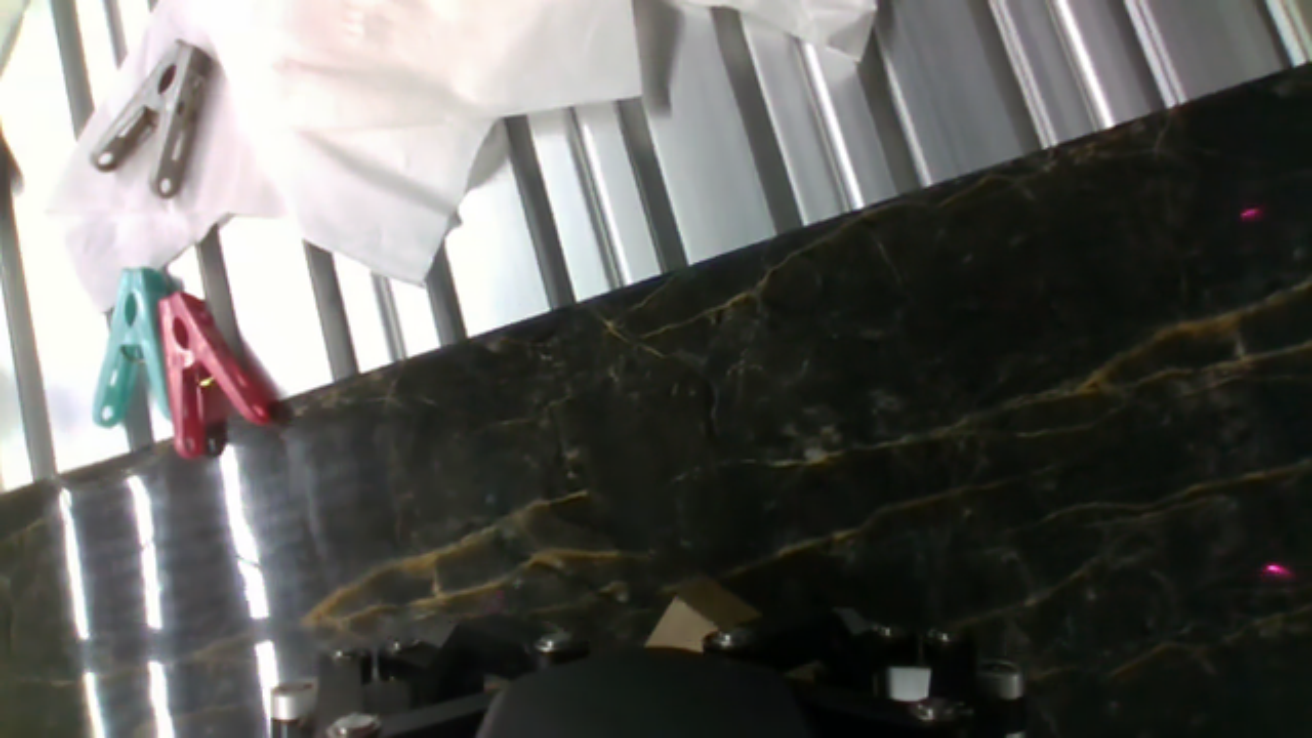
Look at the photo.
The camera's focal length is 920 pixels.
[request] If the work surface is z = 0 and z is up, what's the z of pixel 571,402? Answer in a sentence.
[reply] It's 0.000m up.
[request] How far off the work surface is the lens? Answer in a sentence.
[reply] The camera is at 0.295m.
